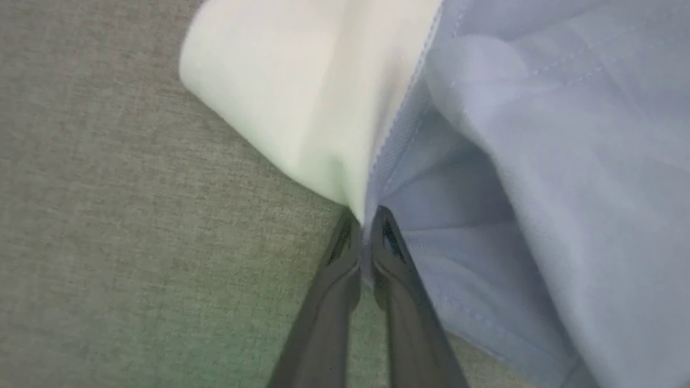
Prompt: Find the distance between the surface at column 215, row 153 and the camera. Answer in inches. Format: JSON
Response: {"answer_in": 3.8}

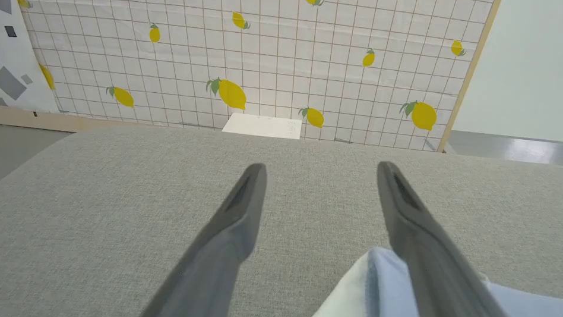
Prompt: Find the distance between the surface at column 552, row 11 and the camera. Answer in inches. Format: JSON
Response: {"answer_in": 30.1}

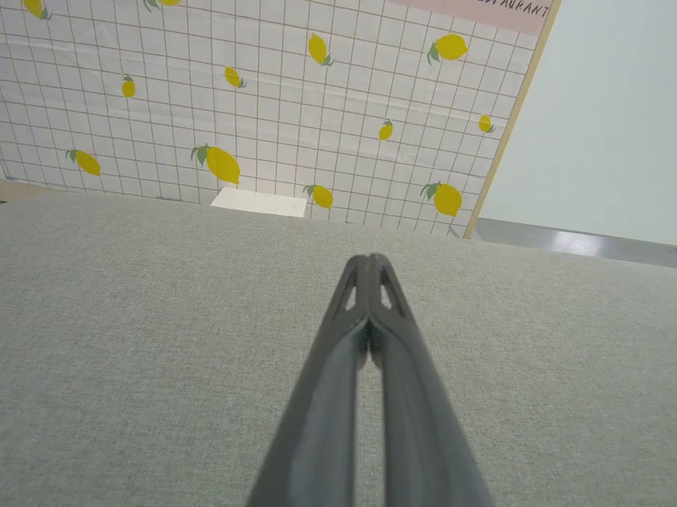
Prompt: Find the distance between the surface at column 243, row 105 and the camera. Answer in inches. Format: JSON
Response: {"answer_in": 30.9}

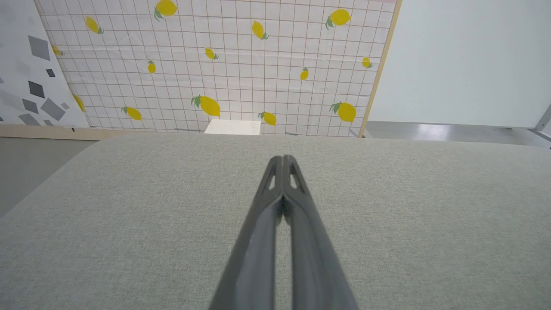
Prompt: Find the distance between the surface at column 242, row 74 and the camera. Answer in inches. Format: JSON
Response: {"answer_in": 32.3}

